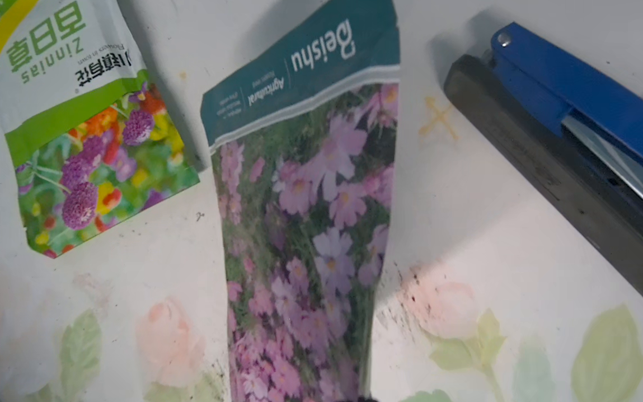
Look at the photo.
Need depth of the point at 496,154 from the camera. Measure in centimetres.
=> 19.0 cm
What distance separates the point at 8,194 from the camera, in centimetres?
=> 26.2 cm
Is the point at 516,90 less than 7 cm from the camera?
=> no
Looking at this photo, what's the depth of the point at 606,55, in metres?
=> 0.178 m
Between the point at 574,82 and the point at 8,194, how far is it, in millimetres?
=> 335 mm
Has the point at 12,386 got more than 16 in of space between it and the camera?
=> no
